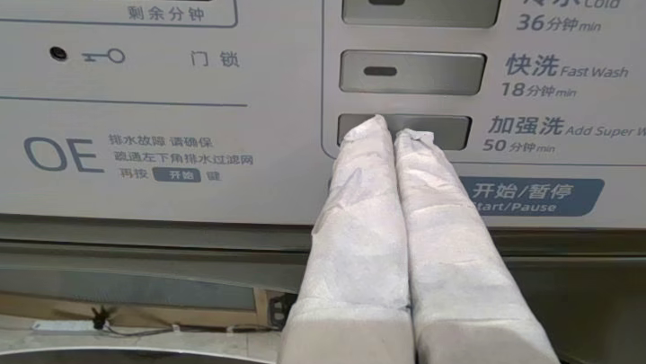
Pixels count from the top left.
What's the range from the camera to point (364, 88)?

0.121 m

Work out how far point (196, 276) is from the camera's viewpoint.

0.165 m

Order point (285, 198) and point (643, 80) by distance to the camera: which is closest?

point (643, 80)

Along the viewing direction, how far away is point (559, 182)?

0.139 m

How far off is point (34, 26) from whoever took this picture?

0.114 m

